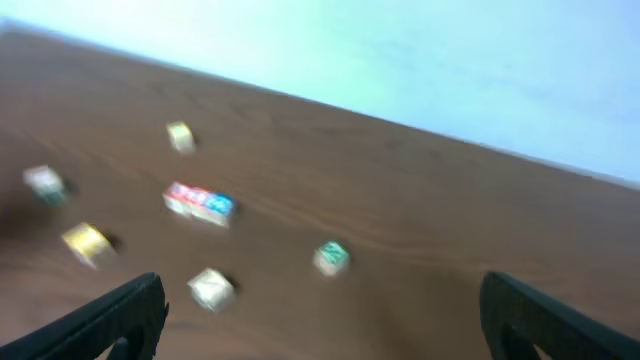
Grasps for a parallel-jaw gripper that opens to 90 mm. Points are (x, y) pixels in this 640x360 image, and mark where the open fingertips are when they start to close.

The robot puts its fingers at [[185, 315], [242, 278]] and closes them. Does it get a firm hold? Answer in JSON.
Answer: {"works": true}

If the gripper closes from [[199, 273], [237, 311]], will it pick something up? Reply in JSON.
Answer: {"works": true}

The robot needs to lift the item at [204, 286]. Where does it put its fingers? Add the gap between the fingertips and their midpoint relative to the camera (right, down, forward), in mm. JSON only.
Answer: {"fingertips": [[186, 315], [238, 275]], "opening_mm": 74, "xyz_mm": [-126, 142, 397]}

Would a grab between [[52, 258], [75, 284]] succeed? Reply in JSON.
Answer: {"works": false, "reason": "misses"}

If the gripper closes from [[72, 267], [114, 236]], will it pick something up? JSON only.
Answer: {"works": true}

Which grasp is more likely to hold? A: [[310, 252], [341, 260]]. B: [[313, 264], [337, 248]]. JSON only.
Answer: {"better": "B", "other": "finger_hits_object"}

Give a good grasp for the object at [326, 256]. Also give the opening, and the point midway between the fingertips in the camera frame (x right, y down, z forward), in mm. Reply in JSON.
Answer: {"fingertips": [[307, 266], [353, 255]], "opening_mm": 68, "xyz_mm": [20, 114, 449]}

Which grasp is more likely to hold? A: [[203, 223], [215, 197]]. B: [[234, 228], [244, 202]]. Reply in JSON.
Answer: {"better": "A", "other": "slips"}

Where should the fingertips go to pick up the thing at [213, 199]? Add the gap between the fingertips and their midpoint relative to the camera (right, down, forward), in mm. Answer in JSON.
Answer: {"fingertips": [[221, 234], [236, 197]], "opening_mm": 72, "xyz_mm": [-131, 54, 484]}

